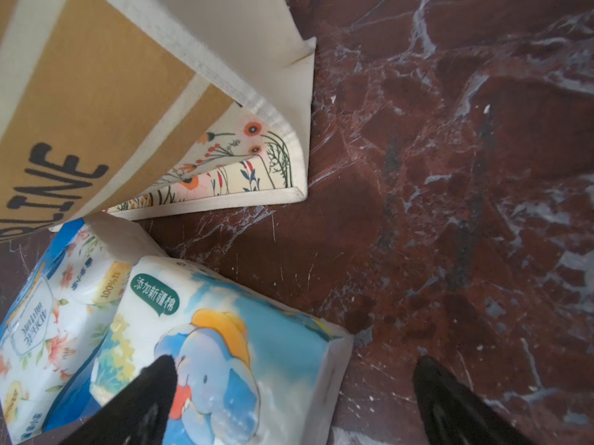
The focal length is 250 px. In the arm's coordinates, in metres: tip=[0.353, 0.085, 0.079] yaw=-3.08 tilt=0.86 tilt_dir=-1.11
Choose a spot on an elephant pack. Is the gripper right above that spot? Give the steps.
Elephant pack: pixel (223, 346)
Where the gripper would land: (307, 360)
Offset right in the image ≈ -0.043 m
Offset up in the image ≈ 0.003 m
Image right, in the arm's axes = (cos(yaw), sin(yaw)) = (cos(-3.08), sin(-3.08)) = (-0.998, -0.062)
Image up, in the arm's axes = (-sin(yaw), cos(yaw)) = (0.062, -0.998)
Move = offset right * image right + offset up * image up = -0.043 * (-0.998, -0.062) + 0.003 * (0.062, -0.998) = (0.043, 0.000) m
Goal = tip + move = (0.353, 0.085) + (0.043, 0.000) = (0.396, 0.085) m
Length of the move = sqrt(0.043^2 + 0.000^2) = 0.043 m
Lined up (within 0.02 m)? 0.043 >= 0.02, so no
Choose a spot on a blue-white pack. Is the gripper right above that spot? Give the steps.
Blue-white pack: pixel (49, 316)
Where the gripper would land: (307, 360)
Offset right in the image ≈ -0.181 m
Offset up in the image ≈ 0.014 m
Image right, in the arm's axes = (cos(yaw), sin(yaw)) = (cos(-3.08), sin(-3.08)) = (-0.998, -0.062)
Image up, in the arm's axes = (-sin(yaw), cos(yaw)) = (0.062, -0.998)
Move = offset right * image right + offset up * image up = -0.181 * (-0.998, -0.062) + 0.014 * (0.062, -0.998) = (0.182, -0.003) m
Goal = tip + move = (0.353, 0.085) + (0.182, -0.003) = (0.535, 0.082) m
Length of the move = sqrt(0.182^2 + (-0.003)^2) = 0.182 m
Lined up (within 0.02 m)? 0.182 >= 0.02, so no
